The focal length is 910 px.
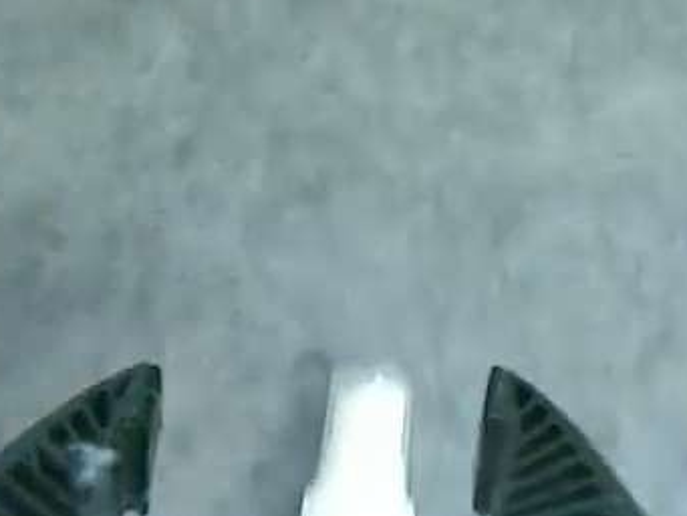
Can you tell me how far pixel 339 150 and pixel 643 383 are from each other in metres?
0.09

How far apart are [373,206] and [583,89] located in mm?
60

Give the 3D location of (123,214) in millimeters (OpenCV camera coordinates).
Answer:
(-50, -10, 203)

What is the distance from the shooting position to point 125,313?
19.8 centimetres

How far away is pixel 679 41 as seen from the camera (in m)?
0.23

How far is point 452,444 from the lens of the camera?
0.20 meters

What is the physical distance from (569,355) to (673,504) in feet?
0.12

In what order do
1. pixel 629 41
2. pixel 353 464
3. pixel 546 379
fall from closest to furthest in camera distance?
pixel 353 464 < pixel 546 379 < pixel 629 41

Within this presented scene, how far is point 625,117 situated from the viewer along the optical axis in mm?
227

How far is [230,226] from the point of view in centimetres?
20.6

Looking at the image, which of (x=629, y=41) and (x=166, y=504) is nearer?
(x=166, y=504)

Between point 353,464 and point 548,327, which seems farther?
point 548,327

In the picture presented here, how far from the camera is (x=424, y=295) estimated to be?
209 millimetres

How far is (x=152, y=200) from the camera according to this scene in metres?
0.20

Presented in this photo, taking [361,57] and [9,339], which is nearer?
[9,339]

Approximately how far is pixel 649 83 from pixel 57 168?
14.4 centimetres

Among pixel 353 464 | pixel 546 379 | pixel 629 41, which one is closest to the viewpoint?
pixel 353 464

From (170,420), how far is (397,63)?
10.0cm

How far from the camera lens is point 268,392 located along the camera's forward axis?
199 mm

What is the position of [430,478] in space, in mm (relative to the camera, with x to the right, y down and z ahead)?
(18, 47, 200)

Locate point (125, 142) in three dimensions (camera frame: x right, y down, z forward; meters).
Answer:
(-0.051, -0.027, 0.207)

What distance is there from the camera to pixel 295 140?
213 millimetres

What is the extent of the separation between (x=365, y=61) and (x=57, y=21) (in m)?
0.07
